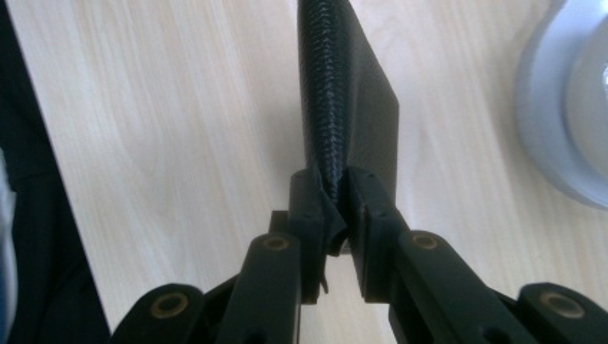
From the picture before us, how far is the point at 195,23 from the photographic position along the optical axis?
21.0 cm

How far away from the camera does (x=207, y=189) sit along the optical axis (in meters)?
0.221

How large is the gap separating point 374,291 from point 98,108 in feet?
0.718

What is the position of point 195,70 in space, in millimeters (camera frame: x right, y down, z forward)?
(-73, -70, 212)

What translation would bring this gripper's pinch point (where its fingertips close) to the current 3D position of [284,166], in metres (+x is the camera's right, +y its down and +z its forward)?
(-0.022, -0.013, 0.109)

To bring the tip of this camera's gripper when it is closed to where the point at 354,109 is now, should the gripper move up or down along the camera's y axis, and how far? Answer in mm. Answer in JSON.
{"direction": "up", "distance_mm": 34}

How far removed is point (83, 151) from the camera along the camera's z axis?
213mm

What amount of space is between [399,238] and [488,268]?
18.7 centimetres

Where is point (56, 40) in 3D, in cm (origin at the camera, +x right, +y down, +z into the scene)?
(-16.5, -8.9, 20.7)

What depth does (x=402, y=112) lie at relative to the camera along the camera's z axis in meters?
0.215

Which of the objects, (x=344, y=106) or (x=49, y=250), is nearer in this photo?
(x=344, y=106)

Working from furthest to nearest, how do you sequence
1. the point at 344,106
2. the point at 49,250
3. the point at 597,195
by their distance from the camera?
the point at 49,250, the point at 597,195, the point at 344,106

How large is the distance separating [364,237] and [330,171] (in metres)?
0.032

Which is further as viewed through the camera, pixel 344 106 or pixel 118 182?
pixel 118 182

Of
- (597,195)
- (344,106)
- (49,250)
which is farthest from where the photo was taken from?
(49,250)

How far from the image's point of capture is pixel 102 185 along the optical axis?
216 mm

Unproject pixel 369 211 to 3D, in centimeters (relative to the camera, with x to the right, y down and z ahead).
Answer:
(1.7, 1.0, 8.0)

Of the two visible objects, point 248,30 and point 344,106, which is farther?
point 248,30

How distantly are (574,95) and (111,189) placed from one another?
0.964 feet

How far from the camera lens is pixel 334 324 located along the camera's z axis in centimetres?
23.6

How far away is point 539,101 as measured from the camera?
0.666 feet

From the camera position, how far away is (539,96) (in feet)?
0.666

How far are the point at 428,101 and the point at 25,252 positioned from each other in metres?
0.310

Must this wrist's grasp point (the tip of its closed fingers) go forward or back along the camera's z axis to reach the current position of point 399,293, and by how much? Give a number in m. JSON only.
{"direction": "back", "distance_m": 0.037}

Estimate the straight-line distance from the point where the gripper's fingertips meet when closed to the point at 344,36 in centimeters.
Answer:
6.4

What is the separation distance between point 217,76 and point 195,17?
0.042 m

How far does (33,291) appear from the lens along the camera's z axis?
23.1 cm
